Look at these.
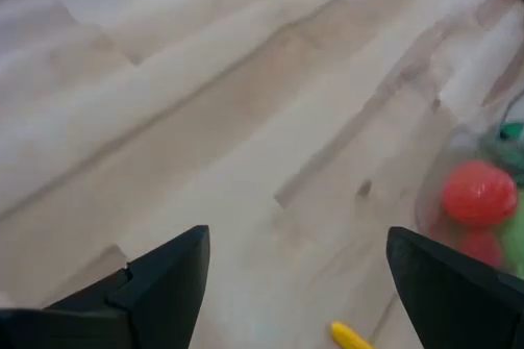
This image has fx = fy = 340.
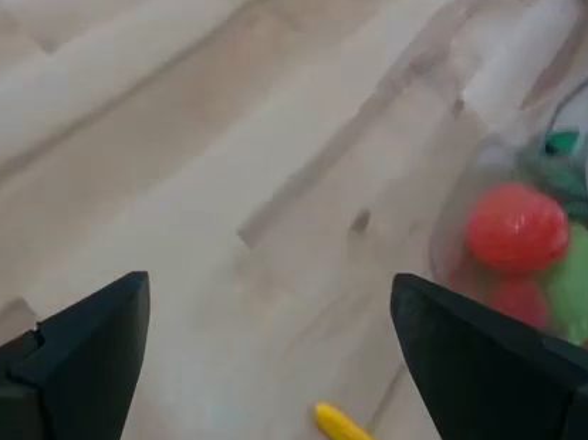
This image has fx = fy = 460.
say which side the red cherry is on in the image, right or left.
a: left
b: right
b: right
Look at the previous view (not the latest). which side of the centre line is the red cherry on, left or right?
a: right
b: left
a: right
